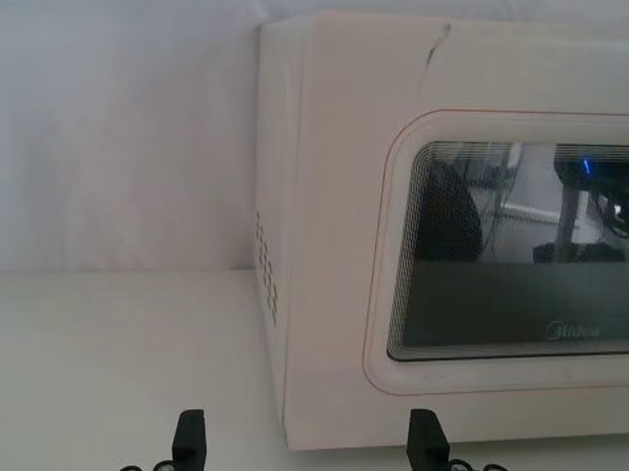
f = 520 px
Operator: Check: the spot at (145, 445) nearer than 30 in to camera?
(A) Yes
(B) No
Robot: A
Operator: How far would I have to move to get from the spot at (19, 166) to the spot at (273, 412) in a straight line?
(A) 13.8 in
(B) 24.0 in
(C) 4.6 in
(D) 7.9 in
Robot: A
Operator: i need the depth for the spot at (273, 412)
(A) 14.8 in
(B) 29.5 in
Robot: A
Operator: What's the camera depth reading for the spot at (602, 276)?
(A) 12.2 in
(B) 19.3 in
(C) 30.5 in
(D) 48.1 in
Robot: A
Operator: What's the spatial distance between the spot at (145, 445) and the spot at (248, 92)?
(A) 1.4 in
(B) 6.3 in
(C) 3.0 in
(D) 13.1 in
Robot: D
